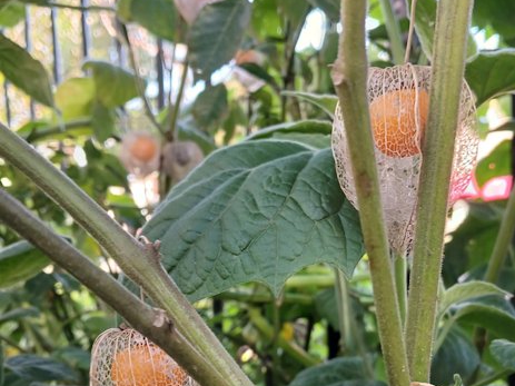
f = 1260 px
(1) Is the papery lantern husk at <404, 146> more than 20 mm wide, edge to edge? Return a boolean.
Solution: True
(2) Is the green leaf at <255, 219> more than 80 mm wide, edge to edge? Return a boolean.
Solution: False
